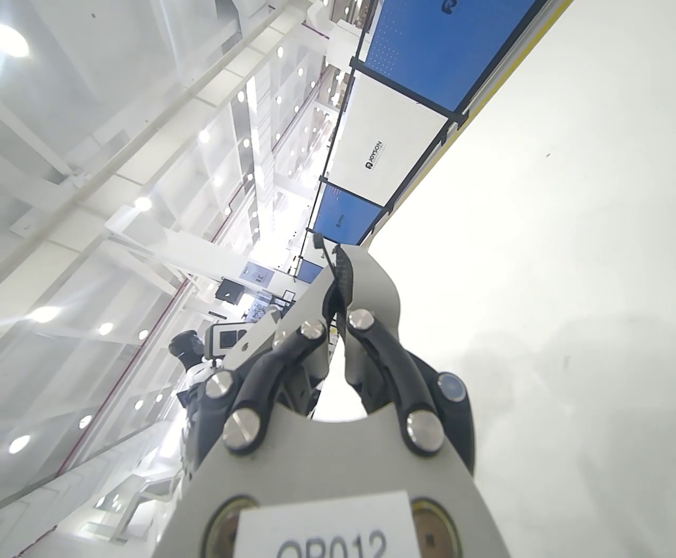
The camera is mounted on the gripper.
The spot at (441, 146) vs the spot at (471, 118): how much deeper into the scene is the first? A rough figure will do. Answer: It's 0.4 m farther away.
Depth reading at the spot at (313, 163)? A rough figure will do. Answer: 7.3 m or so.
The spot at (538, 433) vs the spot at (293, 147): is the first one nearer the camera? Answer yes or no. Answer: Yes.
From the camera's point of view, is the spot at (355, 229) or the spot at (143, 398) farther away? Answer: The spot at (143, 398) lies farther out.
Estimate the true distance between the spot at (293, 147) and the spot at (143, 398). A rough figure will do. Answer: Estimated: 8.1 m.
